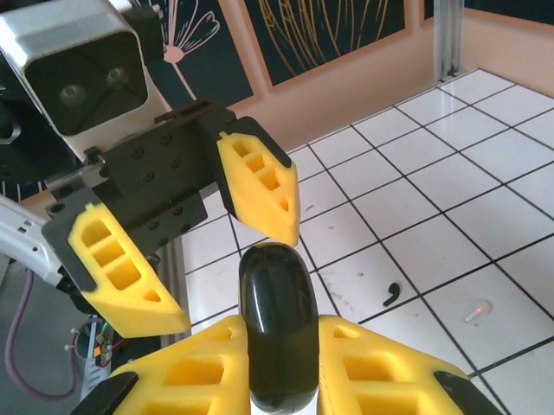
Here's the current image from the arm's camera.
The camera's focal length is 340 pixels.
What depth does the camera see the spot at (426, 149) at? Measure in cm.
59.7cm.
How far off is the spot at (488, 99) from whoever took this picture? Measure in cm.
63.8cm.
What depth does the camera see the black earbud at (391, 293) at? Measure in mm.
427mm.
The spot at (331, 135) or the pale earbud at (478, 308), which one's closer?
The pale earbud at (478, 308).
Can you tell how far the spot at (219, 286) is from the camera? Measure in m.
0.525m.
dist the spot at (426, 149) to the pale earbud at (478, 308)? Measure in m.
0.307m.
